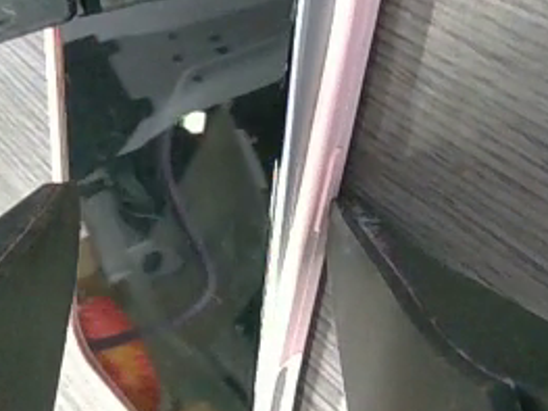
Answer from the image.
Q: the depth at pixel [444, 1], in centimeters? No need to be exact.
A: 12
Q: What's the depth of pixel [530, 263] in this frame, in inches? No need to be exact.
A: 5
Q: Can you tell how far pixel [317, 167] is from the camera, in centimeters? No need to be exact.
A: 14
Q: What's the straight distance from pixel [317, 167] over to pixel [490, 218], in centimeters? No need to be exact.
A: 3
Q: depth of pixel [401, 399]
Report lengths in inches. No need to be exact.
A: 4
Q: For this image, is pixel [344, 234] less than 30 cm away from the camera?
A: yes
